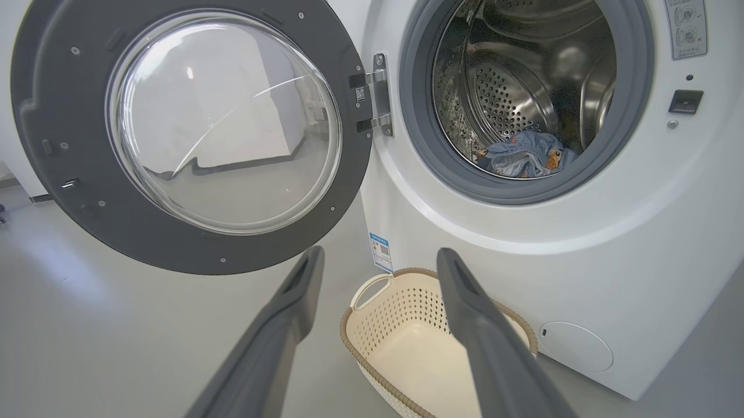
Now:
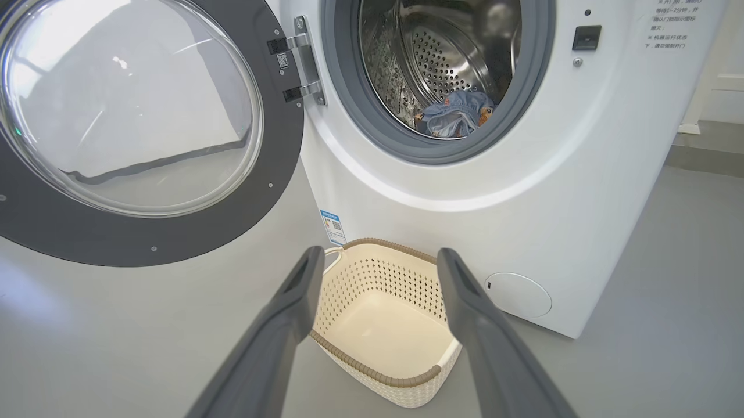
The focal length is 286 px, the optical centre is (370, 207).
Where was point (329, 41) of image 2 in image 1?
[406, 78]
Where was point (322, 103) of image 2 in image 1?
[389, 134]
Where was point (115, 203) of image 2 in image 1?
[199, 216]
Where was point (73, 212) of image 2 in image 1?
[162, 221]
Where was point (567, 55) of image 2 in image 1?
[662, 116]
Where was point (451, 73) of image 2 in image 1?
[513, 109]
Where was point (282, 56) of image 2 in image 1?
[360, 90]
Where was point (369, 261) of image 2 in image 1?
[417, 291]
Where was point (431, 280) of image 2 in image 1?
hidden
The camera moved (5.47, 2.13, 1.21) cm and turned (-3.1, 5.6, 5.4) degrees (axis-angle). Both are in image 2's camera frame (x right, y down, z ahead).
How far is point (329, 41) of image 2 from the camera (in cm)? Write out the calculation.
Match in image 1: (406, 78)
Lens distortion: small
With the camera's turn undone = (406, 78) rotated by (3.1, -5.6, -5.4) degrees = (365, 58)
Shift in x = 365 - 329 = 36 px
Pixels from centre = 365 - 370 = -5 px
Depth = (focal length × move right - pixels from centre × move ahead) / shift = (286 × 5.47 - (-5) × 1.21) / 36 = (1564.42 - (-6.05)) / 36 = 1570.47 / 36 = 43.6 cm
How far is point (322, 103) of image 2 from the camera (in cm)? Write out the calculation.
Match in image 1: (389, 134)
Lens distortion: small
With the camera's turn undone = (389, 134) rotated by (3.1, -5.6, -5.4) degrees = (353, 117)
Shift in x = 353 - 322 = 31 px
Pixels from centre = 353 - 370 = -17 px
Depth = (focal length × move right - pixels from centre × move ahead) / shift = (286 × 5.47 - (-17) × 1.21) / 31 = (1564.42 - (-20.57)) / 31 = 1584.99 / 31 = 51.1 cm
